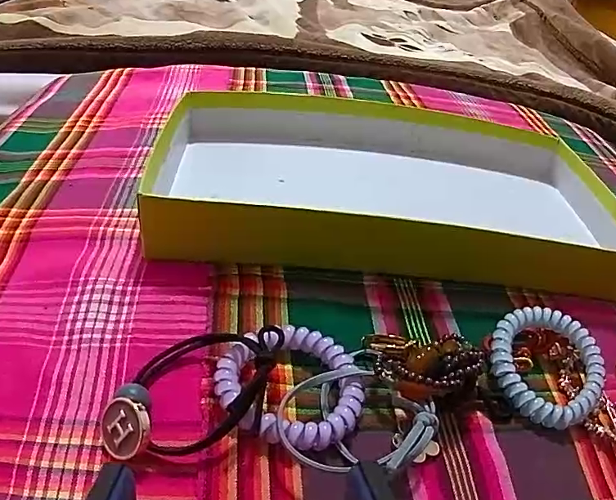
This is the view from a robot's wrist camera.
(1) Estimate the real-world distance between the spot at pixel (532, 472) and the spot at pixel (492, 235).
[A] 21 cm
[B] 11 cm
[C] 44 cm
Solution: B
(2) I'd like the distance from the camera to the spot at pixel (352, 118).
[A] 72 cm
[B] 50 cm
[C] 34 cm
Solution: C
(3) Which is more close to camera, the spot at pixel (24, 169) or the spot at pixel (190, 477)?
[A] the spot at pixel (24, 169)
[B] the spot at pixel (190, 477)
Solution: B
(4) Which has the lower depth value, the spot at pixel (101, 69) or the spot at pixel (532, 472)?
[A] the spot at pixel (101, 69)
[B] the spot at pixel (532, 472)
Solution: B
